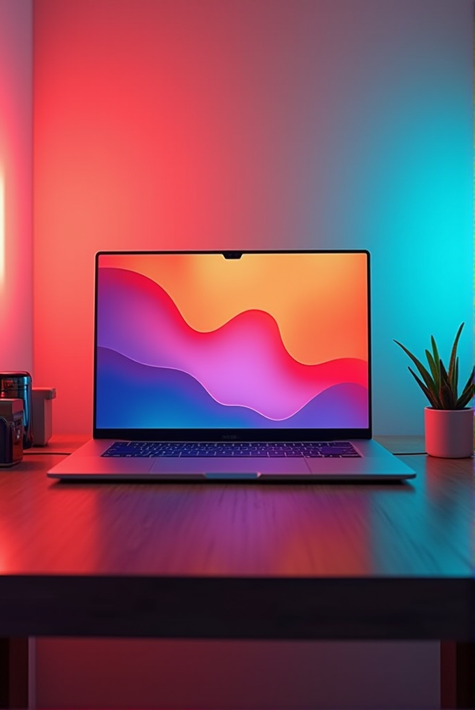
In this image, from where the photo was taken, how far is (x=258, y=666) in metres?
1.37

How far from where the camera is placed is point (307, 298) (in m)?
1.12

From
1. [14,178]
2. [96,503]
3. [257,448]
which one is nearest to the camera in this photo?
[96,503]

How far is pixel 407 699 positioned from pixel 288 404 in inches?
30.4

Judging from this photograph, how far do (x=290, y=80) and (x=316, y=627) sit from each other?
119cm

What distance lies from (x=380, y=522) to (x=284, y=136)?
970 mm

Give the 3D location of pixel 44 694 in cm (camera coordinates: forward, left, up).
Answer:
(140, 44, -77)

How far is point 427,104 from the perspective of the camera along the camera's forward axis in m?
1.37

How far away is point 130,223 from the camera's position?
4.54 ft

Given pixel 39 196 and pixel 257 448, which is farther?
pixel 39 196

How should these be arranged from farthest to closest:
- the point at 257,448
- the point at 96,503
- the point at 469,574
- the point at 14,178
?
1. the point at 14,178
2. the point at 257,448
3. the point at 96,503
4. the point at 469,574

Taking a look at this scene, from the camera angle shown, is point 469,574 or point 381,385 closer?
point 469,574

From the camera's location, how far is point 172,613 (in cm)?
53

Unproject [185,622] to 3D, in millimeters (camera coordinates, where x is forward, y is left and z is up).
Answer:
(536, 46, -234)

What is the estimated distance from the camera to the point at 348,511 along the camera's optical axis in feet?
2.34

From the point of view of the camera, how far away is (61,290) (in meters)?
1.41

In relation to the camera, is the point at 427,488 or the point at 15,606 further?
the point at 427,488

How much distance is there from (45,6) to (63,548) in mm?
1280

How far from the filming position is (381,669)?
4.47 ft

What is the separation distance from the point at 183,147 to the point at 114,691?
4.04ft

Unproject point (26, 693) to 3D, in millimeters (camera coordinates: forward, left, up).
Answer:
(1056, 365, -584)

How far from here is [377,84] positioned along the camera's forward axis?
1.37 meters

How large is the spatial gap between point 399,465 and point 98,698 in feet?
3.12
